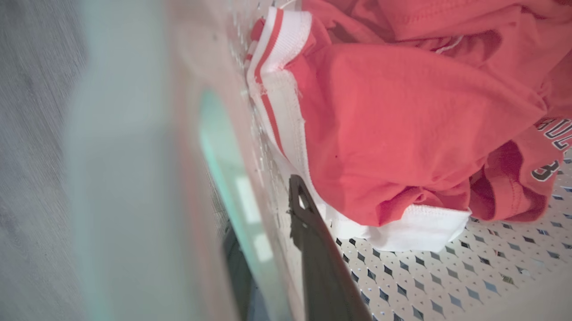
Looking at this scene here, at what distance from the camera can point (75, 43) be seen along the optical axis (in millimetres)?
343

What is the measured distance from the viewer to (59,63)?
349 millimetres

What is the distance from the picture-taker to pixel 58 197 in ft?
1.341

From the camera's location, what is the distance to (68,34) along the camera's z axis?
339 millimetres

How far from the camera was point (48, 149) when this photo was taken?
38.4 cm

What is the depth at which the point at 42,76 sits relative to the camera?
1.154 feet
